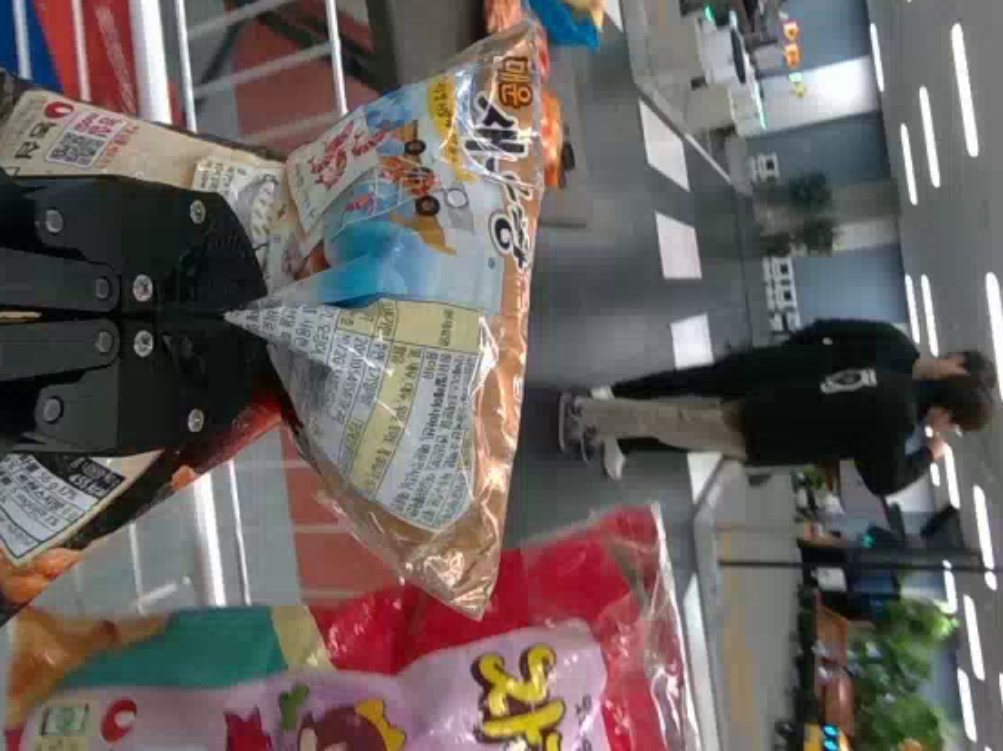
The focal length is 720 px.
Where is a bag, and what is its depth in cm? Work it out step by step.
Pixel: (568, 664)
Endpoints: (17, 629), (679, 629)
Span in the image = 679 - 17 = 662 px
Actual span ≈ 21.9 cm
Depth = focal length * actual span / span in the image = 720 * 21.9 / 662 = 23.8 cm
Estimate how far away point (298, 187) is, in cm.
21.3
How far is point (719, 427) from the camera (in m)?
2.863
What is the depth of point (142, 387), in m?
0.138
